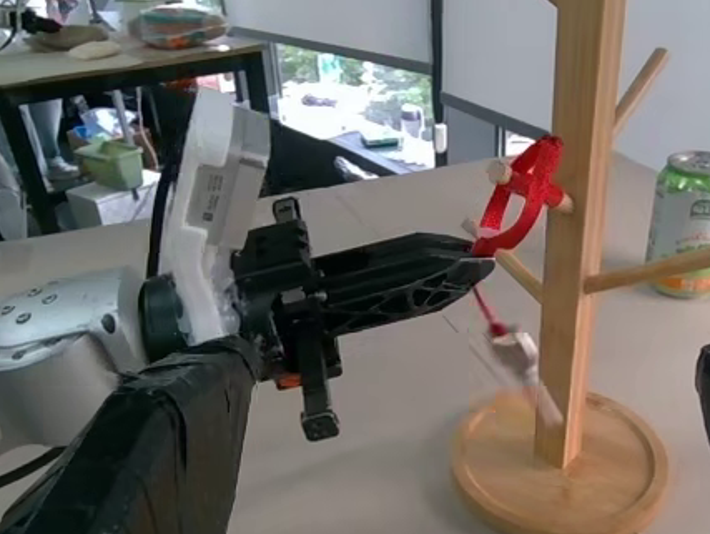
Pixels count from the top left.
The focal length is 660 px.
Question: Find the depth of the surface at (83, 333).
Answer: around 24.8 cm

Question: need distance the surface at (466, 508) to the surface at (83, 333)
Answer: around 22.6 cm

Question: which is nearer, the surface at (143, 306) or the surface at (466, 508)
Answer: the surface at (143, 306)

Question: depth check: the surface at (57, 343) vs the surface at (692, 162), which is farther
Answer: the surface at (692, 162)

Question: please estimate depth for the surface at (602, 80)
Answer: around 26.9 cm

